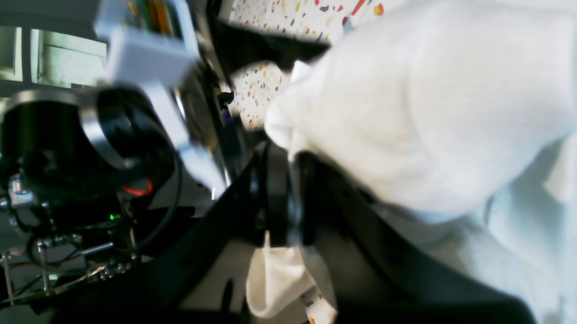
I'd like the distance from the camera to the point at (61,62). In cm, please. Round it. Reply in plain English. The distance from the camera to the point at (61,62) is 226 centimetres.
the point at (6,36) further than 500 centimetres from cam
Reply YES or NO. NO.
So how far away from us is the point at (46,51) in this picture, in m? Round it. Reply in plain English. From where the picture was taken, the point at (46,51) is about 2.19 metres away.
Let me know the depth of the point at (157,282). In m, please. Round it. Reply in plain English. From where the picture was taken, the point at (157,282) is about 0.05 metres away.
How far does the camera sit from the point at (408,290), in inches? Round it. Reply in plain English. The estimated depth of the point at (408,290) from the camera is 2 inches.
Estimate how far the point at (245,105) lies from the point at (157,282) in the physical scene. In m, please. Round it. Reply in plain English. The point at (245,105) lies at a distance from the point at (157,282) of about 0.52 metres.
